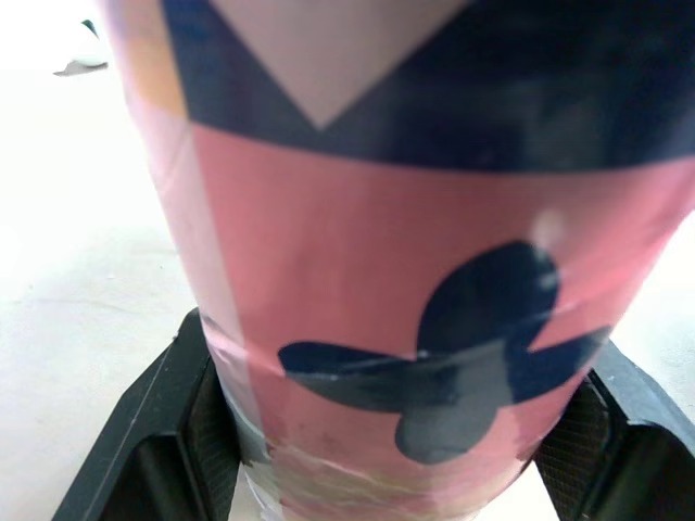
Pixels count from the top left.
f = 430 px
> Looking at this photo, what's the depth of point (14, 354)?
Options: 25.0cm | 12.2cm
12.2cm
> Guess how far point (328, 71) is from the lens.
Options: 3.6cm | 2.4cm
3.6cm
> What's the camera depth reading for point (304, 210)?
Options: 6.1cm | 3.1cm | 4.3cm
4.3cm
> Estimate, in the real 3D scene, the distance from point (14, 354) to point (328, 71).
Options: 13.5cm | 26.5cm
13.5cm
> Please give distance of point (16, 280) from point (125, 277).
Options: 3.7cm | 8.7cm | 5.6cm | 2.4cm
3.7cm
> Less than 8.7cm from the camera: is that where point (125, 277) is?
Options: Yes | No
No
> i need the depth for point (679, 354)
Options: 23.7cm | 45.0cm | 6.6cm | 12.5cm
12.5cm
